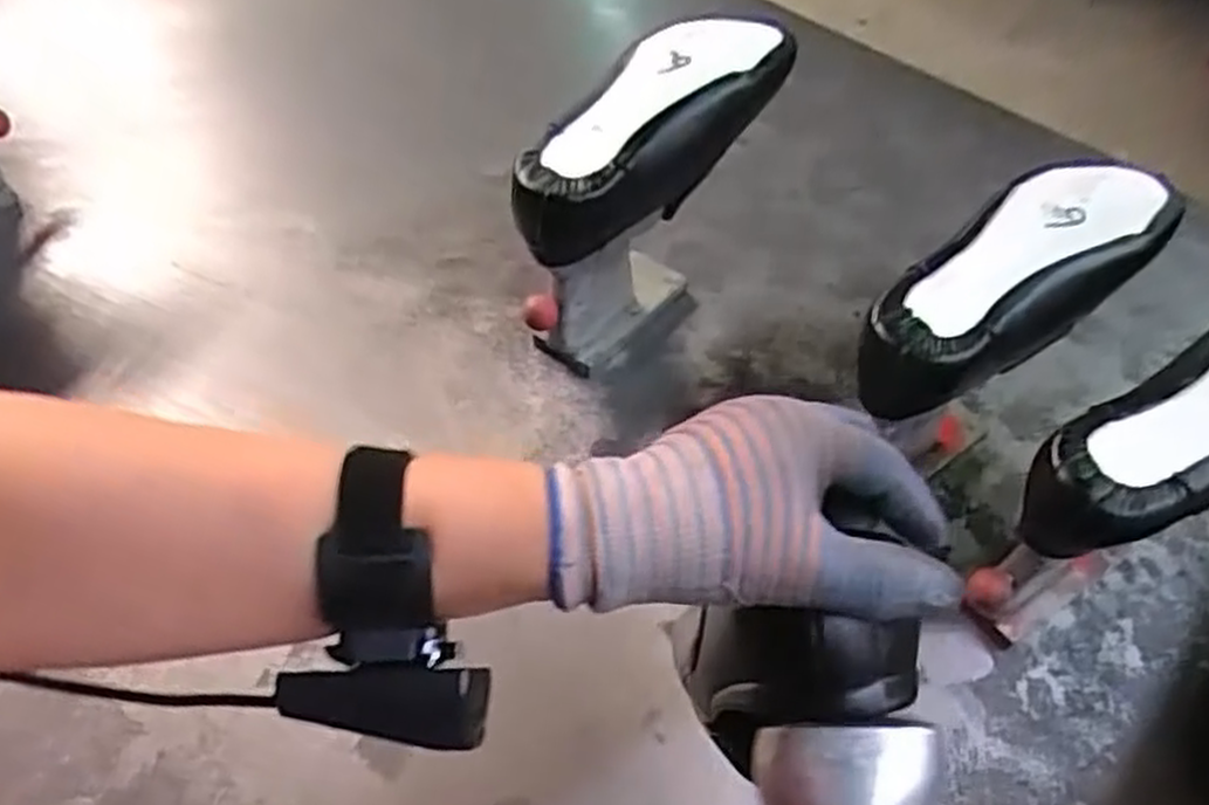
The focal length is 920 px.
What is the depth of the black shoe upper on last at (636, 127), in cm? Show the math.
Edges: (773, 20), (535, 258)
Real size ≈ 25.5 cm
Size in pixels = √((773 - 535)² + (258 - 20)²) = 337 px
Depth = focal length · real size / size in pixels = 920 · 25.5 / 337 = 69.6 cm
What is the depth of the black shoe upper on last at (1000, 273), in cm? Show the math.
Edges: (864, 408), (1145, 170)
Real size ≈ 25.2 cm
Size in pixels = √((1145 - 864)² + (408 - 170)²) = 368 px
Depth = focal length · real size / size in pixels = 920 · 25.2 / 368 = 63.0 cm
